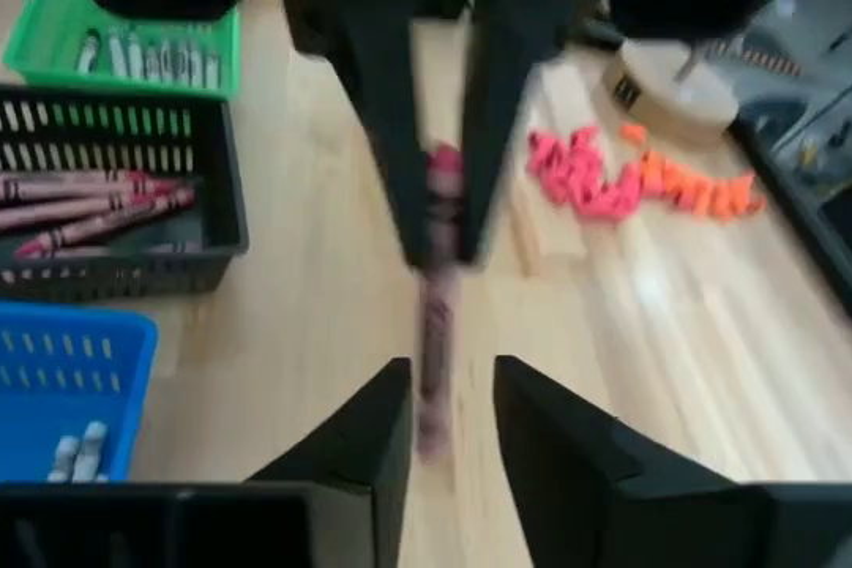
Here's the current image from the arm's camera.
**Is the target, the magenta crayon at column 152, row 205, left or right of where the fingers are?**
Left

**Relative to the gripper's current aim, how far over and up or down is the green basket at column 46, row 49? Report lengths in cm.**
21.9 centimeters to the left, then 8.1 centimeters up

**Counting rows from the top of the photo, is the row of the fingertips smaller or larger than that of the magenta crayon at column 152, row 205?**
Larger

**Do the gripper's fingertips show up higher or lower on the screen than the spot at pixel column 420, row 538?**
Higher

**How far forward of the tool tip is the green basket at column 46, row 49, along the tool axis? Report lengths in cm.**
About 22.3 centimeters

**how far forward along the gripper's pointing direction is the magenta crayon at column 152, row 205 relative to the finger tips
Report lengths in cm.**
About 18.8 centimeters

